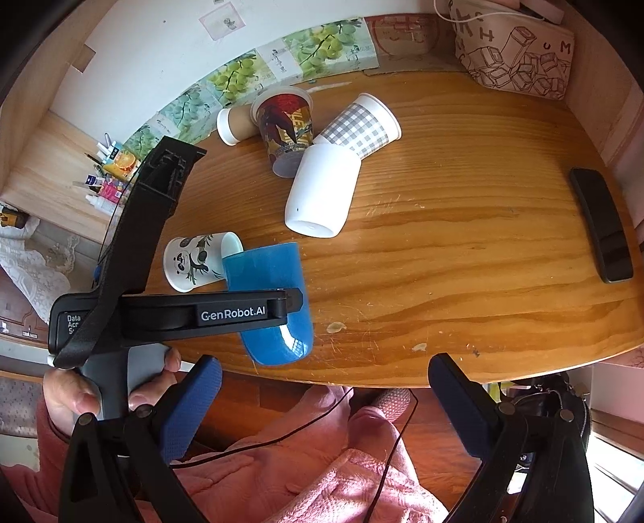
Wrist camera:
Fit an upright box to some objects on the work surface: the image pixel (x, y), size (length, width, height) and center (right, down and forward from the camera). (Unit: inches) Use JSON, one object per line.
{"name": "checkered paper cup", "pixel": [367, 125], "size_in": [3.2, 2.1, 2.6], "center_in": [1.8, -5.4, 10.0]}
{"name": "white plastic cup", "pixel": [318, 204], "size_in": [3.7, 2.2, 2.2], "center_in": [0.3, -2.7, 9.9]}

